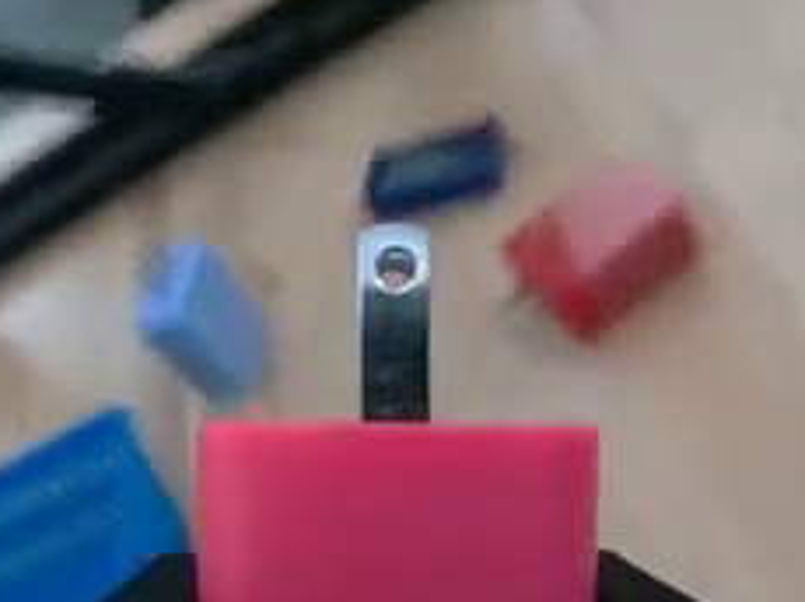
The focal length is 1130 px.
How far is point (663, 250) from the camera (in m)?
0.399
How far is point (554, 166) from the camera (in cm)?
48.0
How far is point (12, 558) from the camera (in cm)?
49.7
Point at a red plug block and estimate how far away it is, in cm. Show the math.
Pixel: (600, 246)
Edge pixels: (536, 299), (673, 191)
Apparent size = √((673 − 536)² + (299 − 191)²) = 174 px
Physical size ≈ 6.0 cm
Depth = focal length × physical size ÷ apparent size = 1130 × 6.0 ÷ 174 = 39.0 cm
